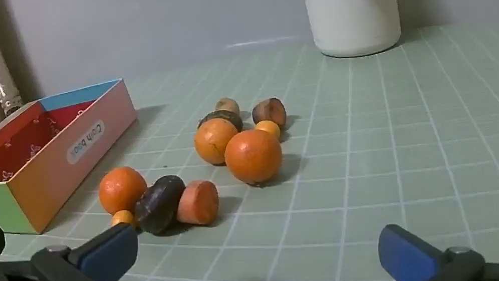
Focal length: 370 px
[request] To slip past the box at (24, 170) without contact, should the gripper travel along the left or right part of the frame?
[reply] right
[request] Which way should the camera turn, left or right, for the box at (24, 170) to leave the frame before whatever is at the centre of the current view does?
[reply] right
